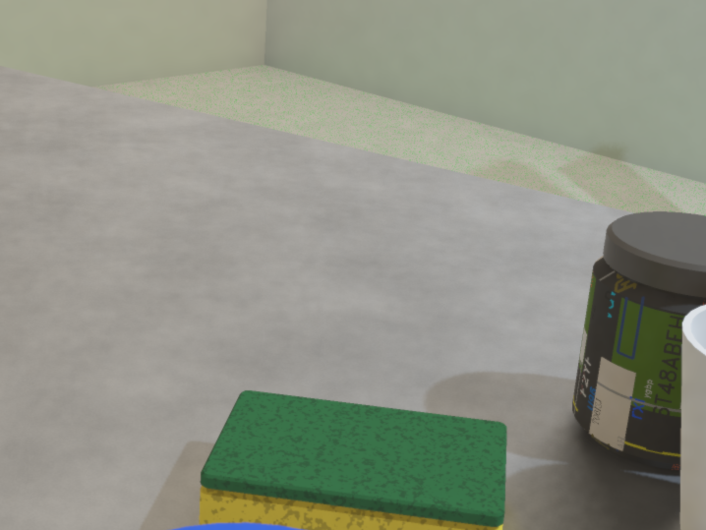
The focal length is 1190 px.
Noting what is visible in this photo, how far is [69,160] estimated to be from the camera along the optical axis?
90.2cm

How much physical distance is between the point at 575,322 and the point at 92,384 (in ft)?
0.898

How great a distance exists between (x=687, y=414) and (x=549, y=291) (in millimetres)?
267

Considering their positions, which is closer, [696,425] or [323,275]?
[696,425]

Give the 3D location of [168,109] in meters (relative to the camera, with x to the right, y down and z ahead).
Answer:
(-0.166, -0.140, 1.075)

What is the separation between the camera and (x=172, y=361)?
58.8cm

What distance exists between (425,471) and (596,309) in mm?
124

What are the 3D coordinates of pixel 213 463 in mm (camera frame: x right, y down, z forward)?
(-52, 74, 445)

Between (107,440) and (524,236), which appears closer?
(107,440)

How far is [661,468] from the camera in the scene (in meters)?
0.523

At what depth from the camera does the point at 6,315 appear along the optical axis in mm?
626

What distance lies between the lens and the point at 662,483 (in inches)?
20.11

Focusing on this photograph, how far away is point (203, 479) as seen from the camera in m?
0.438

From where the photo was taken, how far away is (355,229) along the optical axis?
797mm

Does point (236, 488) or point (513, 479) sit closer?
point (236, 488)

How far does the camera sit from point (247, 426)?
1.554ft

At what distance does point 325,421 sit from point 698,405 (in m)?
0.145

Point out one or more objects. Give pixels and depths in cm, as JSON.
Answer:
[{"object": "sponge", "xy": [363, 478], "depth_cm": 44.2}]
